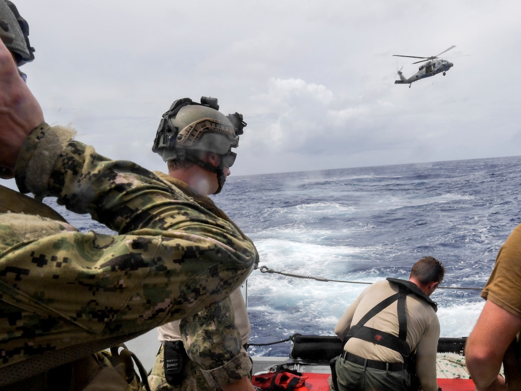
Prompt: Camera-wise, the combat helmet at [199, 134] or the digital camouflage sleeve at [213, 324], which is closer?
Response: The digital camouflage sleeve is closer to the camera.

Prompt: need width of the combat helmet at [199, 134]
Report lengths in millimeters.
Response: I'd estimate 219 millimeters.

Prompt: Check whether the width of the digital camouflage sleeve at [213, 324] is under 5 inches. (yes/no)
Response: No

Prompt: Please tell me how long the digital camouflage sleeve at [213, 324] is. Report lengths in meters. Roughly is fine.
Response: Somewhere around 0.57 meters.

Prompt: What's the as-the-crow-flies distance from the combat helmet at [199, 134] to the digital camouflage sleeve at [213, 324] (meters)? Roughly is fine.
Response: ~0.62 meters

